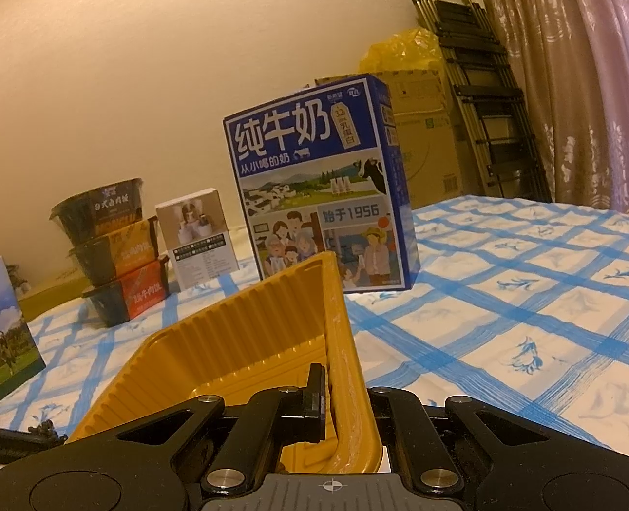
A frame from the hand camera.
- camera depth of the surface at (520, 298): 35.2 centimeters.
- front-most of the surface at (47, 432), the surface at (75, 89): The surface at (47, 432).
- measured distance the surface at (47, 432) to the surface at (528, 391): 44.9 centimeters.
- the surface at (301, 242) depth (from camera): 50.3 centimeters.
- the surface at (75, 89) / the surface at (301, 242) distance: 120.2 centimeters.
- distance from camera to the surface at (263, 410): 8.3 centimeters.
- which nearer the surface at (528, 391) vs the surface at (103, 182): The surface at (528, 391).
- the surface at (263, 410)–the surface at (520, 298) distance: 35.9 centimeters.
